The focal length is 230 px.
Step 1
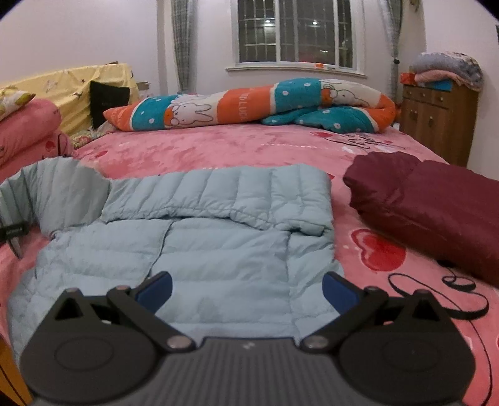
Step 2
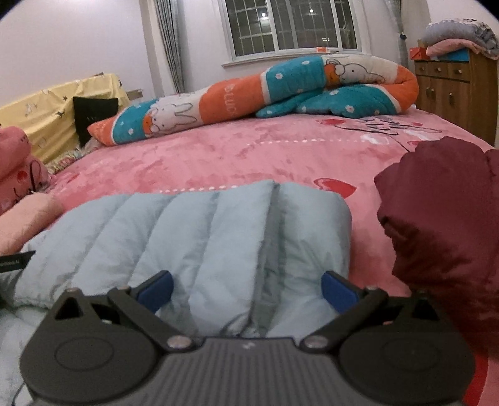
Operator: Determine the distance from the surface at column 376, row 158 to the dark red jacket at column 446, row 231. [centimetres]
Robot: 27.6 centimeters.
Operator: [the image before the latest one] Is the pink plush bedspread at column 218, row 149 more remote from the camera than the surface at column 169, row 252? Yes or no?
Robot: Yes.
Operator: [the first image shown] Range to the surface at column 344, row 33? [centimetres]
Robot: 169.7 centimeters.
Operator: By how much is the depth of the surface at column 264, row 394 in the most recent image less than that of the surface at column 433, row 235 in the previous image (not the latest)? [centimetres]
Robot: 18.1 centimeters.
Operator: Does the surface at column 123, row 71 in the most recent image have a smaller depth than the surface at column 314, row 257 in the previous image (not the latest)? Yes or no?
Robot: No.
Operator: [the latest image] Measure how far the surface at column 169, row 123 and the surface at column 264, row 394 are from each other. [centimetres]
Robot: 87.8 centimeters.
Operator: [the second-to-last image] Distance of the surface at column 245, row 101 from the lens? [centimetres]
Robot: 87.5 centimeters.
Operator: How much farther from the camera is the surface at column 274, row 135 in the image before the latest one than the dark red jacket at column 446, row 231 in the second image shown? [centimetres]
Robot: 62.3 centimeters.
